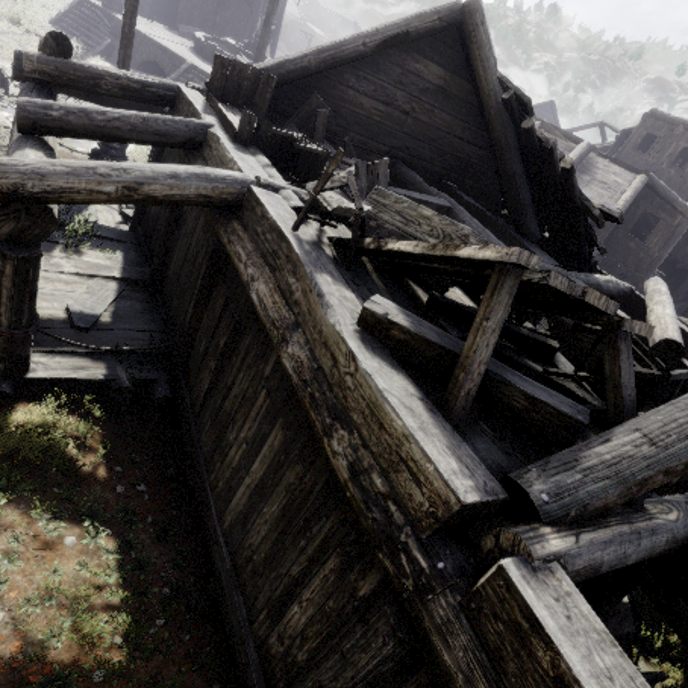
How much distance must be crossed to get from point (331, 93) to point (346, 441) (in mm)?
8805

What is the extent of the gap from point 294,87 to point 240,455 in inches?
305

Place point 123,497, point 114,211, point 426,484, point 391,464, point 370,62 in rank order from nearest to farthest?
point 426,484
point 391,464
point 123,497
point 370,62
point 114,211

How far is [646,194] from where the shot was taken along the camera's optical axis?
1929cm

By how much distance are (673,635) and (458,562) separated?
8.38m

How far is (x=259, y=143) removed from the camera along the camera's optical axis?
285 inches

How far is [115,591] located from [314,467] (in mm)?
2552

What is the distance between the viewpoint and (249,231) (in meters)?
5.47

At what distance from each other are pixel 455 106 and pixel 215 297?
8.20 metres

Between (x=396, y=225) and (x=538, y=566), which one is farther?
(x=396, y=225)

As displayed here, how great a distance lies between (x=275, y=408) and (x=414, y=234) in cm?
259

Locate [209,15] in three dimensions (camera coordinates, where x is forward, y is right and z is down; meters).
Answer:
(39.93, -10.34, -25.00)

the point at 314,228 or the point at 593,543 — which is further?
the point at 314,228

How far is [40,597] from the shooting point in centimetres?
423

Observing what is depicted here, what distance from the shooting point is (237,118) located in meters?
7.80

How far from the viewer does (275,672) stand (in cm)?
394

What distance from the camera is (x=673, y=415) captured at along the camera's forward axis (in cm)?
304

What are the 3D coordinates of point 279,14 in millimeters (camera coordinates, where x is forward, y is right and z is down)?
(41261, -5137, -25938)

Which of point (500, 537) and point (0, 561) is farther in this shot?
point (0, 561)

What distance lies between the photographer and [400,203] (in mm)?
5971

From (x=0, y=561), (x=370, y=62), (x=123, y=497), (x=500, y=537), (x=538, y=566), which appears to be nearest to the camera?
(x=538, y=566)

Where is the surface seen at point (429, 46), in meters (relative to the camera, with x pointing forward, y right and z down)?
(10.46, 1.73, -5.97)

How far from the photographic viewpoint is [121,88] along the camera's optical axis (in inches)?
335
